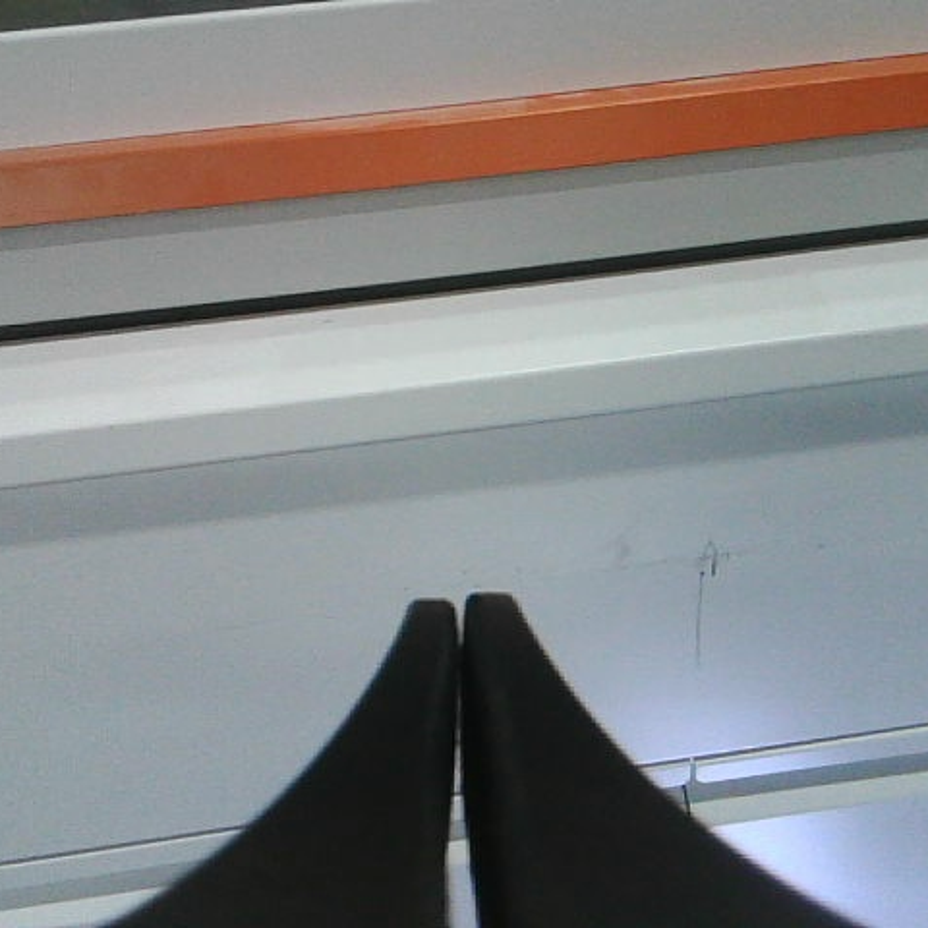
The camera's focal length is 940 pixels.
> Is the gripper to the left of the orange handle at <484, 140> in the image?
Yes.
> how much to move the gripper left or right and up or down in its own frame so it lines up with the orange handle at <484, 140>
Right: 1.2 cm / up: 4.3 cm.
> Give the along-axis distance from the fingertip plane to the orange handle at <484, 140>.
~22.8 cm.
